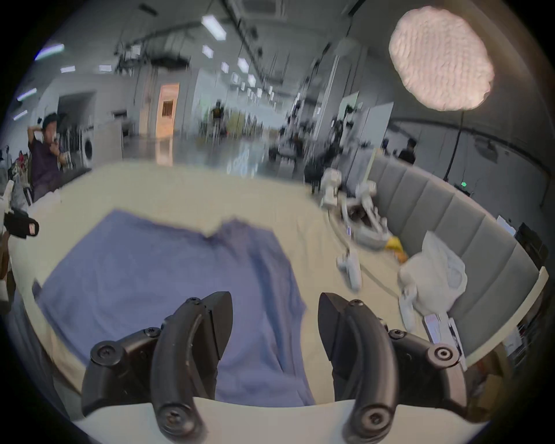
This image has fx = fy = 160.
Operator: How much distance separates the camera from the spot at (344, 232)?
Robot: 0.64 m
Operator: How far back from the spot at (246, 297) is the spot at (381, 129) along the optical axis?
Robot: 1.70 m
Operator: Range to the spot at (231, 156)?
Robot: 3.56 m
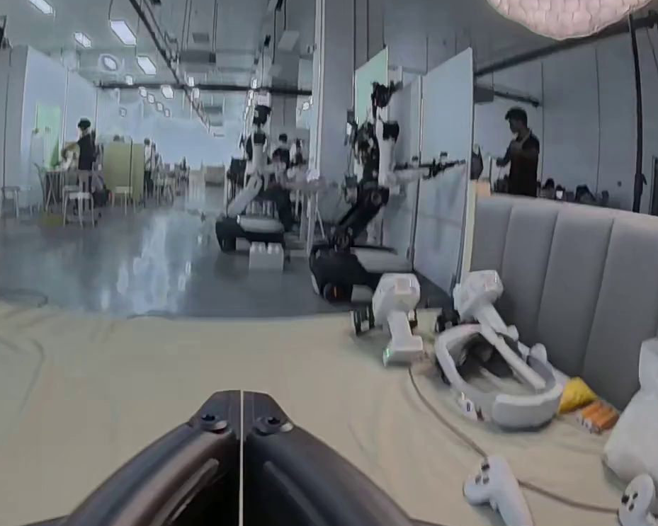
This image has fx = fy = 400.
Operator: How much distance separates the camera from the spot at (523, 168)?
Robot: 3.82 m
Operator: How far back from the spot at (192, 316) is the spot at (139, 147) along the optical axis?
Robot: 3.72 m
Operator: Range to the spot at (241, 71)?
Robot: 7.05 m
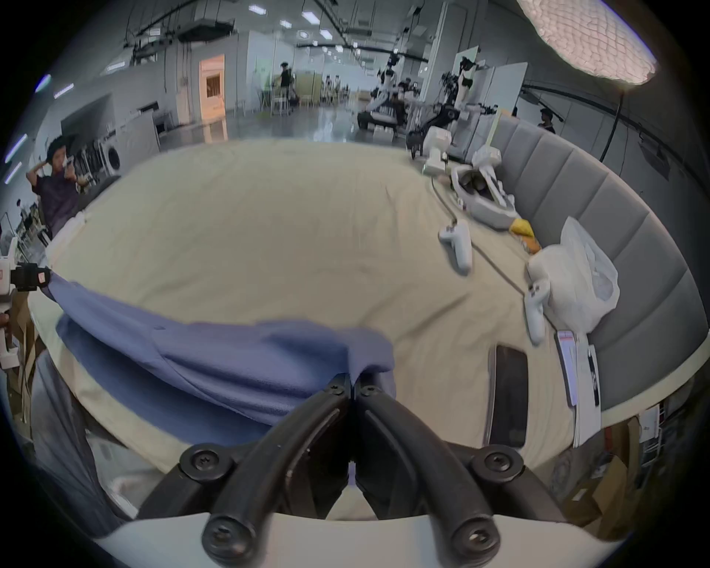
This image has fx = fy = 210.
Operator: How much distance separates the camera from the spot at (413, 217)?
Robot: 0.45 m
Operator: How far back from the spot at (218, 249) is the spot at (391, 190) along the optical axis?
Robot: 0.21 m
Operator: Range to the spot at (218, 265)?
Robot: 0.30 m
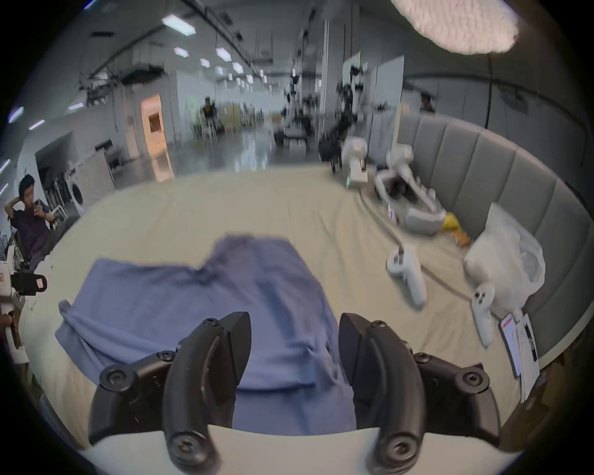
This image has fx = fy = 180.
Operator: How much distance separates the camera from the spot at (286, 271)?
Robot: 0.31 m
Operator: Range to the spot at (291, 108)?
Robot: 2.96 m
